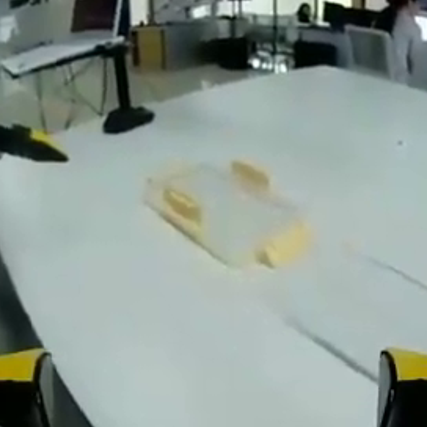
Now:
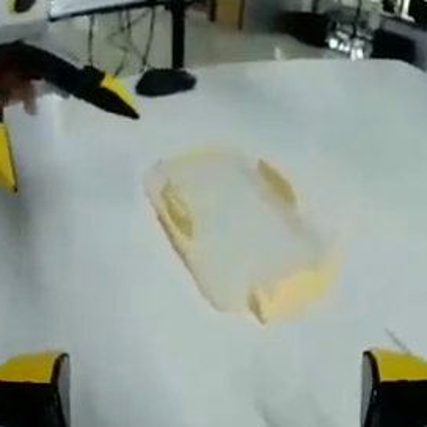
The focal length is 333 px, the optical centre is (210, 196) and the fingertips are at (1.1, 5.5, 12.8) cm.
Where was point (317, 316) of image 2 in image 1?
[313, 256]
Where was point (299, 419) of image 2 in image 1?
[323, 322]
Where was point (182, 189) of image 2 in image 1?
[182, 188]
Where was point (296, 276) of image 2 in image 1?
[289, 233]
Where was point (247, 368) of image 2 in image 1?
[269, 299]
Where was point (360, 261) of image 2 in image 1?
[334, 216]
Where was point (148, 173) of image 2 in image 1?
[144, 187]
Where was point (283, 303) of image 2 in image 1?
[285, 253]
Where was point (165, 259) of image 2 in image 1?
[177, 244]
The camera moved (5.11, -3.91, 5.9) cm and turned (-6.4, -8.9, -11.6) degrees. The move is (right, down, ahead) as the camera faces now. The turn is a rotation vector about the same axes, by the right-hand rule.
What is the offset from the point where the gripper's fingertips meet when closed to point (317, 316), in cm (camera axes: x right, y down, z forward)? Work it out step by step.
Same point in image 1: (313, 256)
Lens distortion: too large to triangulate
Depth by eye ≈ 21.4 cm
Right of the camera ≈ 7.5 cm
Down from the camera ≈ 8.4 cm
From the fingertips = (right, down, depth) - fingertips = (7.5, 8.4, 21.4) - (1.1, 5.5, 12.8) = (6.4, 2.9, 8.6) cm
Would the fingertips close on that exact spot? no
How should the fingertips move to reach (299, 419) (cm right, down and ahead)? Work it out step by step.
Same point in image 1: (323, 322)
Lens distortion: too large to triangulate
Depth by eye ≈ 15.5 cm
Right of the camera ≈ 5.1 cm
Down from the camera ≈ 12.8 cm
From the fingertips = (right, down, depth) - fingertips = (5.1, 12.8, 15.5) - (1.1, 5.5, 12.8) = (4.0, 7.3, 2.7) cm
Would the fingertips close on that exact spot? no
